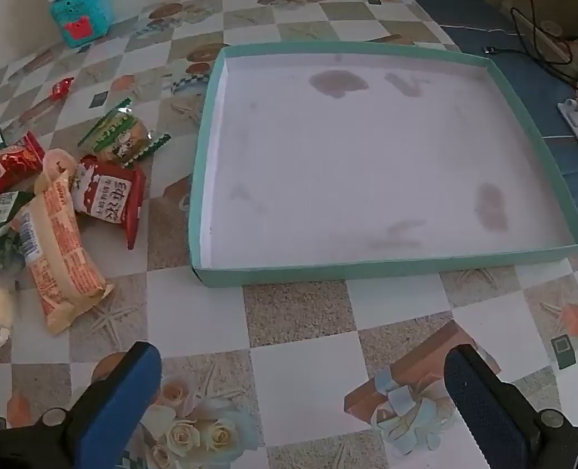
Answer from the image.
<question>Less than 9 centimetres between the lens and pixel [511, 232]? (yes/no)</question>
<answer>no</answer>
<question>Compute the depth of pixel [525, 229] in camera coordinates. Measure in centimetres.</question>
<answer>approximately 22.7 centimetres</answer>
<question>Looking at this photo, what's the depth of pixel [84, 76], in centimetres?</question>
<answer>approximately 34.4 centimetres</answer>
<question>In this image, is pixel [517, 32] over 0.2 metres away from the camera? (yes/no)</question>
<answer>yes</answer>
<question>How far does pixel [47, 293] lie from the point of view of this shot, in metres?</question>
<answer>approximately 0.186 metres</answer>
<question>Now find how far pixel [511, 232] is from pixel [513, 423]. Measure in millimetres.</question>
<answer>approximately 212 millimetres</answer>
